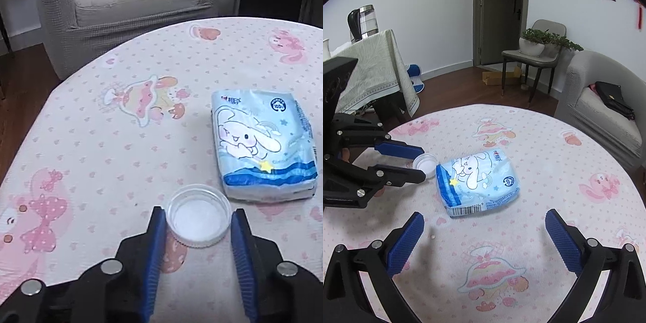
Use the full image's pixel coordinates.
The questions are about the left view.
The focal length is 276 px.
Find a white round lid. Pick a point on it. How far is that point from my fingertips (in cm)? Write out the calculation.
Where the fingertips would meet: at (197, 217), depth: about 13.1 cm
White round lid: at (199, 221), depth: about 12.9 cm
Ahead = object depth - fingertip depth = 12.9 - 13.1 = -0.2 cm
Right of the fingertips: about 0.1 cm
Down from the fingertips: about 0.2 cm
Straight-line distance = sqrt(ahead^2 + right^2 + down^2) = sqrt((-0.2)^2 + 0.1^2 + 0.2^2) = 0.3 cm
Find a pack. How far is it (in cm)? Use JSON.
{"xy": [263, 145], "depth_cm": 15.0}
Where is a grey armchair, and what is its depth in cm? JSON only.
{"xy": [148, 2], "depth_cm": 82.2}
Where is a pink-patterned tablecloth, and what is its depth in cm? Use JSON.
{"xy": [120, 163], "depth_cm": 15.2}
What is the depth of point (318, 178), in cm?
15.5
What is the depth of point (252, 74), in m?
0.226
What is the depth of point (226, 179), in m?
0.131
